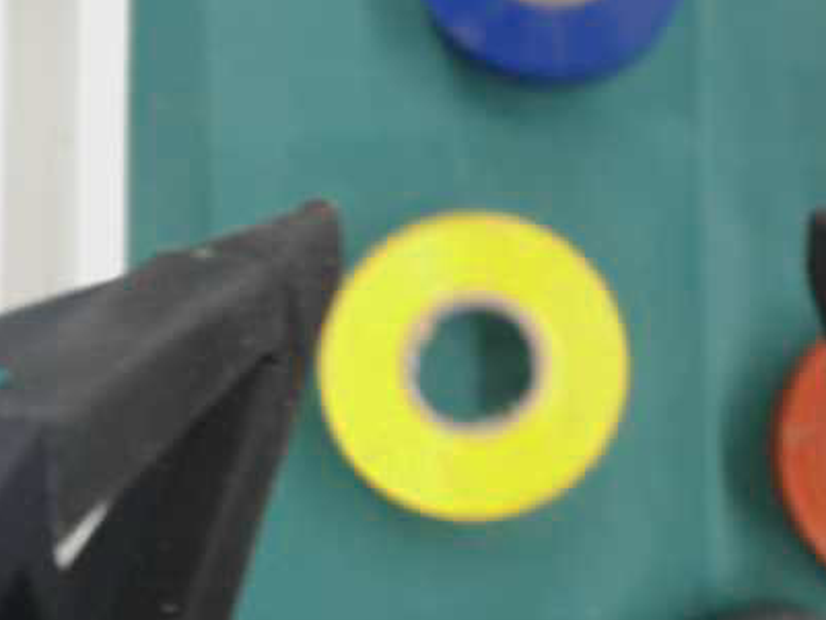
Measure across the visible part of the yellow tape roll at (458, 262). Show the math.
Actual span ≈ 7.5 cm
Edges: (472, 213), (472, 520)
Span in pixels = 520 − 213 = 307 px
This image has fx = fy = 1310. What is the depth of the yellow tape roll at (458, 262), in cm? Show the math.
Distance = focal length × actual span ÷ span in pixels = 1310 × 7.5 ÷ 307 = 32.0 cm
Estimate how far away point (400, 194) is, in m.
0.349
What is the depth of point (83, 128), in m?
0.308
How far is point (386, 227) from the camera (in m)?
0.347
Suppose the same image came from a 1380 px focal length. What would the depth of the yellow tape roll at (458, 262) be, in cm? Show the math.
Distance = focal length × actual span ÷ span in pixels = 1380 × 7.5 ÷ 307 = 33.7 cm
